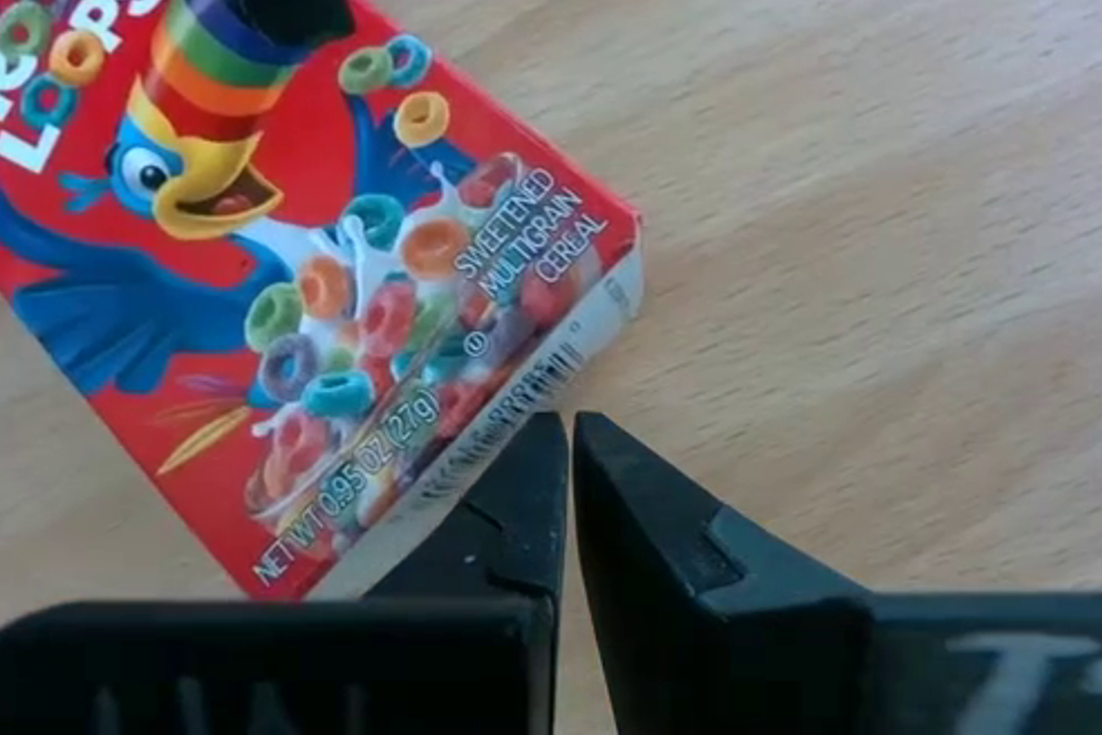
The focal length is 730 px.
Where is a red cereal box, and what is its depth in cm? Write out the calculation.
Location: (307, 263)
Edge pixels: (76, 387), (408, 34)
Apparent size = √((408 - 76)² + (387 - 34)²) = 485 px
Real size ≈ 7.2 cm
Distance from the camera = focal length · real size / apparent size = 730 · 7.2 / 485 = 10.8 cm
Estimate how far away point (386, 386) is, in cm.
10.0
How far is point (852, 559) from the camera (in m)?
0.126
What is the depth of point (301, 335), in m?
0.103
